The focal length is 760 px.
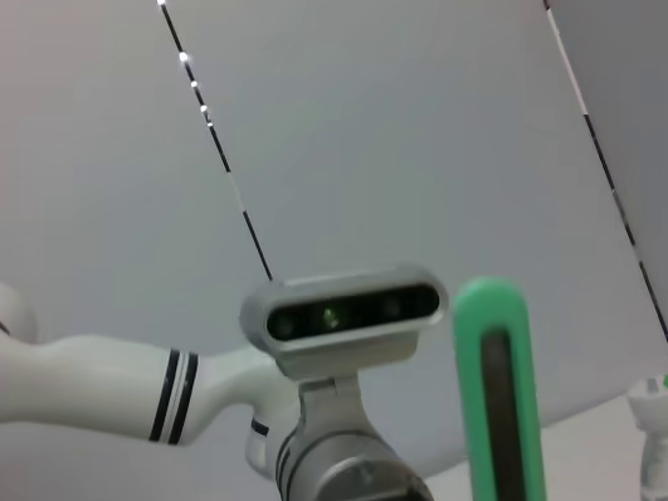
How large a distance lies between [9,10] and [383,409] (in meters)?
0.593

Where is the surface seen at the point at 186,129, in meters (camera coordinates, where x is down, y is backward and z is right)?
(-0.133, -0.836, -0.161)

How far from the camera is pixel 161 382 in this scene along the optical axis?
1.476ft

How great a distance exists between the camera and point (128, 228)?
0.830 metres

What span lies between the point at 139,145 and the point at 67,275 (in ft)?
0.525

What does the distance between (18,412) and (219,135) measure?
47.2 centimetres

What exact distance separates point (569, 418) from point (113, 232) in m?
0.553

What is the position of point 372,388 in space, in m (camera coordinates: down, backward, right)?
(0.158, -0.873, 0.045)

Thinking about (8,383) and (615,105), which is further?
(615,105)

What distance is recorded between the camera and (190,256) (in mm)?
841

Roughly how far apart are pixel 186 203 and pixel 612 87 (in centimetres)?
47.4

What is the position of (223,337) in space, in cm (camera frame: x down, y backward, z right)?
(9.8, -85.0, -12.4)

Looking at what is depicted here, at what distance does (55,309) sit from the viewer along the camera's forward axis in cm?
82.0

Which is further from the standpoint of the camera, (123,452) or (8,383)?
(123,452)

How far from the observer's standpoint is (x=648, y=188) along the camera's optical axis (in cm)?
82.6

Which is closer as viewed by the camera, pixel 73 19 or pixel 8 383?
pixel 8 383

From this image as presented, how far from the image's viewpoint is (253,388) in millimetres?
477

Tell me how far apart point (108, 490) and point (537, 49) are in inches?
27.05

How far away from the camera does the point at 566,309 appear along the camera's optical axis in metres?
0.890

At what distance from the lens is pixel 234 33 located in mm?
845

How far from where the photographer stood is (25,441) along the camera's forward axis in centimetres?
81.7
